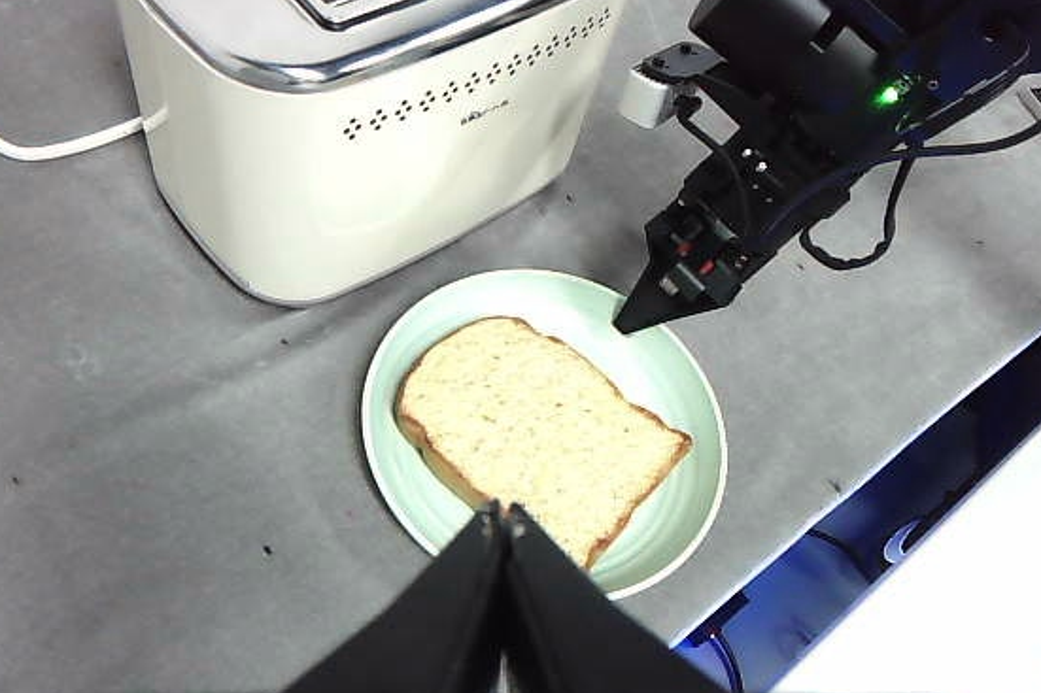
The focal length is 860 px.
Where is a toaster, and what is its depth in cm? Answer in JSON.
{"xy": [356, 97], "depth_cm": 36.3}
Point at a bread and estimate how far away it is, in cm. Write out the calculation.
Position in the image: (507, 412)
Endpoints: (425, 354), (633, 511)
Span in pixels = sqrt((633 - 425)^2 + (511 - 354)^2) = 261 px
Real span: about 14.0 cm
Depth = focal length * real span / span in pixels = 860 * 14.0 / 261 = 46.1 cm
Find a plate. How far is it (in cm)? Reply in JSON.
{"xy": [648, 365], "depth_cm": 50.7}
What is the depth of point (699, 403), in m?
0.493
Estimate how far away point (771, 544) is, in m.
0.472
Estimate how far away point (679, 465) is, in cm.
47.8
